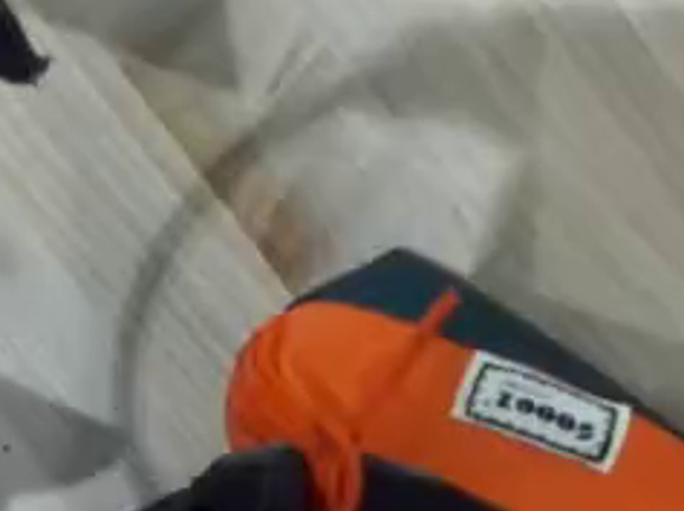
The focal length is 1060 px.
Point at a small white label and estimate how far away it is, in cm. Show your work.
Location: (518, 402)
Endpoints: (462, 382), (622, 440)
Span in pixels = sqrt((622 - 462)^2 + (440 - 382)^2) = 170 px
Physical span: about 3.7 cm
Distance = focal length * physical span / span in pixels = 1060 * 3.7 / 170 = 23.1 cm
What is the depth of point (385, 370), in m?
0.233
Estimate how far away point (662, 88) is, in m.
0.250
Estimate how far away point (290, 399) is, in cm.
23.2
